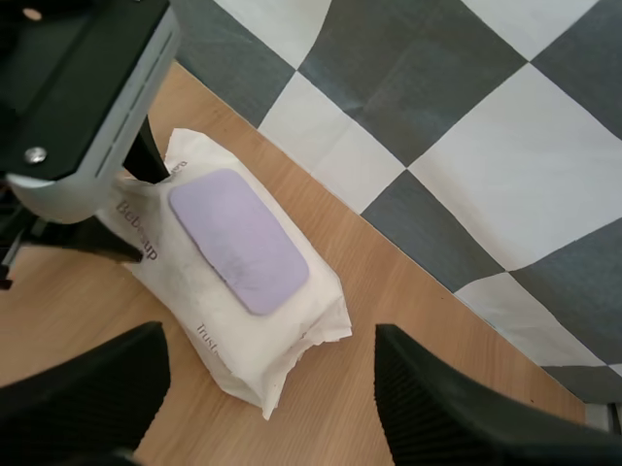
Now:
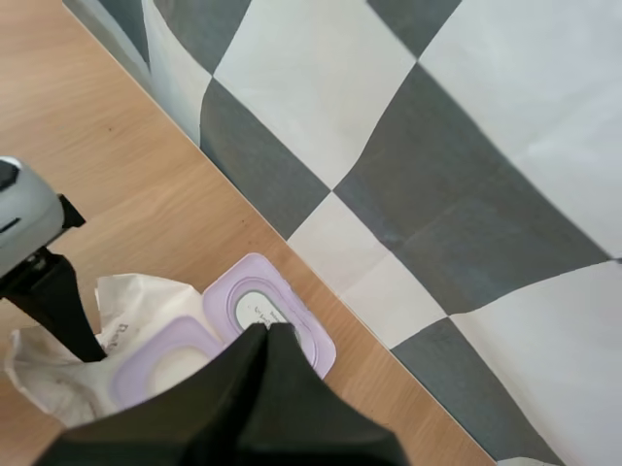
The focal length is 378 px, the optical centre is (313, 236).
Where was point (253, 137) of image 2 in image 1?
[216, 27]
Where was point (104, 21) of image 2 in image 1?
out of view
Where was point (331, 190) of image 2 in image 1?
[296, 70]
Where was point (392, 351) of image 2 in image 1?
[362, 215]
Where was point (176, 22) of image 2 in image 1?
out of view
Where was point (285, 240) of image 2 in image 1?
[255, 128]
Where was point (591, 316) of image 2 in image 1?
[515, 123]
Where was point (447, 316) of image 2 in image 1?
[406, 168]
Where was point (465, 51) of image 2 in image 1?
out of view
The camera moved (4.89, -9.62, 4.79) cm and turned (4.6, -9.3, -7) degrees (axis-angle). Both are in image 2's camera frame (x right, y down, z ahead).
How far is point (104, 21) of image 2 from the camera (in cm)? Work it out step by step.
Same point in image 1: out of view, so can't triangulate
Depth: about 44.8 cm
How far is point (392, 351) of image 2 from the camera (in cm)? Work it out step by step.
Same point in image 1: (362, 215)
Lens distortion: small
With the camera's turn undone = (362, 215) rotated by (-4.6, 9.3, 7) degrees = (427, 255)
Disparity in y = 255 - 351 = -96 px
Pixels from centre = 255 - 236 = 19 px
Depth = (focal length * move down - pixels from centre * move ahead) / disparity = (378 * (-9.62) - 19 * 4.79) / (-96) = (-3636.36 - 91.01) / (-96) = -3727.37 / (-96) = 38.8 cm
